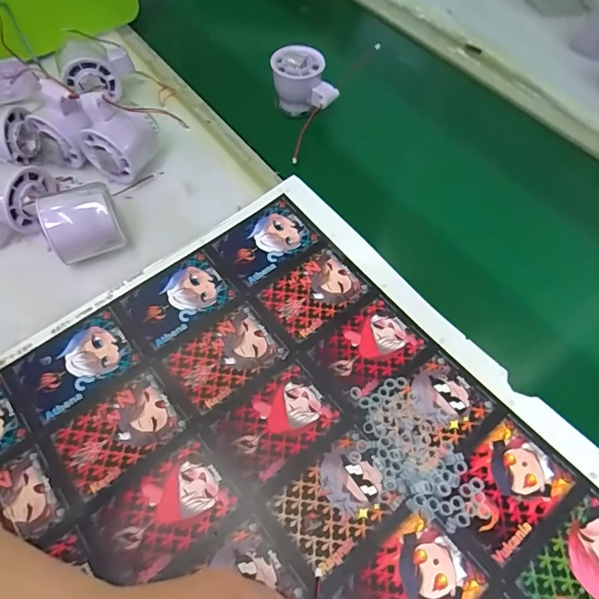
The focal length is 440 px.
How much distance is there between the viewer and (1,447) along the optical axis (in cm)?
30.9

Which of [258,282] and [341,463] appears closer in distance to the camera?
[341,463]

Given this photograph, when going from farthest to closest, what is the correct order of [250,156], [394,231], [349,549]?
1. [394,231]
2. [250,156]
3. [349,549]

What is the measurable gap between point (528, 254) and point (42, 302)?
625 mm

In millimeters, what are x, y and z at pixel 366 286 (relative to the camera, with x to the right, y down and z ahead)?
(58, -11, 379)

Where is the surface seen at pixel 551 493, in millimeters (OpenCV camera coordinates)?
(170, 131, 296)

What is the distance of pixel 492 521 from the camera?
0.946 ft

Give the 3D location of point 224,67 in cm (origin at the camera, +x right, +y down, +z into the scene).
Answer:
(-19.7, -61.2, 115.7)

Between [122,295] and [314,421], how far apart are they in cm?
19.1

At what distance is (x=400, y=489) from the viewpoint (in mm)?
297

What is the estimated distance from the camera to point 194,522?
0.288 meters

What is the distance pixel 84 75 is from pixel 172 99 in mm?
96

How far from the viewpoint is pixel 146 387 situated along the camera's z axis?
0.333 meters

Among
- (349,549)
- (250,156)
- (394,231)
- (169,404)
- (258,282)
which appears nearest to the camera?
(349,549)

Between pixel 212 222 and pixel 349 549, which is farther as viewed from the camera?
pixel 212 222

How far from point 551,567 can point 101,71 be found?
0.587 metres

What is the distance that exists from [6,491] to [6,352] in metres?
0.104

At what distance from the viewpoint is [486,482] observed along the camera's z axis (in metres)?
0.300

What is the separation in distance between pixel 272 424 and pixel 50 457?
0.156 metres

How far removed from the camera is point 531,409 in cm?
32.1

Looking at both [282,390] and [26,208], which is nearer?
[282,390]

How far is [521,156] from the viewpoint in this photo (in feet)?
2.029

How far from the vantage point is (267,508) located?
29.3 centimetres
